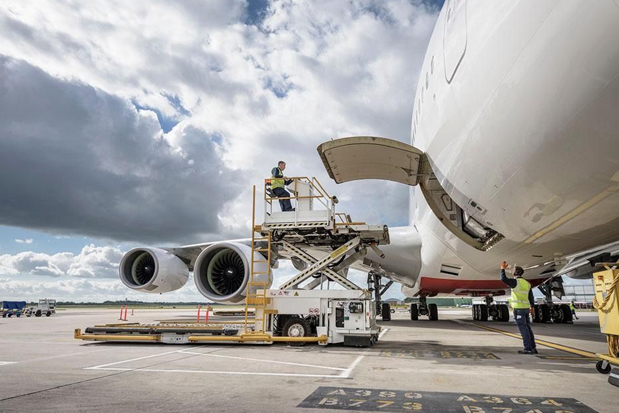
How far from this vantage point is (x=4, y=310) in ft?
93.9

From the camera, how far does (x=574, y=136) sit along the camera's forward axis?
3905 mm

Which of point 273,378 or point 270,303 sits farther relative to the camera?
point 270,303

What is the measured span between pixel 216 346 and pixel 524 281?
5643mm

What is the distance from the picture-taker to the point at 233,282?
11924mm

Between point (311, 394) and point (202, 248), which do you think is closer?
point (311, 394)

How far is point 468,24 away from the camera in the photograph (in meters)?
4.98

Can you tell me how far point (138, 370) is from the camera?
18.0ft

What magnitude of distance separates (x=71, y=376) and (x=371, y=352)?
450 centimetres

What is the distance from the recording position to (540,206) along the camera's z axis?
5.29 metres

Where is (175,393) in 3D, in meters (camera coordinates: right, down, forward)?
(-1.22, 1.71, 4.12)

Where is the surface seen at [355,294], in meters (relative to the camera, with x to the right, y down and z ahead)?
(0.86, 1.65, 8.40)

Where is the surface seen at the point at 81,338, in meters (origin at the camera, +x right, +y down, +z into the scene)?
(-4.49, 2.59, 8.94)

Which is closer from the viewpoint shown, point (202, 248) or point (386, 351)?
point (386, 351)

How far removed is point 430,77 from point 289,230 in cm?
393

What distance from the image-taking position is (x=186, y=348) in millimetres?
8261

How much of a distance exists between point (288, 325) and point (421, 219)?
536cm

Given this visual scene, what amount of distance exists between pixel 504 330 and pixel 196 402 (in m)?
12.3

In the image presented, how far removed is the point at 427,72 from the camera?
292 inches

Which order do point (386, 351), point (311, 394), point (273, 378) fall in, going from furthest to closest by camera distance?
point (386, 351) > point (273, 378) > point (311, 394)

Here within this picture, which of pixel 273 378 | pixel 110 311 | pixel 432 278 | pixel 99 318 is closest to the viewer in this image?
pixel 273 378

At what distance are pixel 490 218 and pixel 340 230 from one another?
10.5 feet

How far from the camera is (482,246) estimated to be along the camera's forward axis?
840 cm
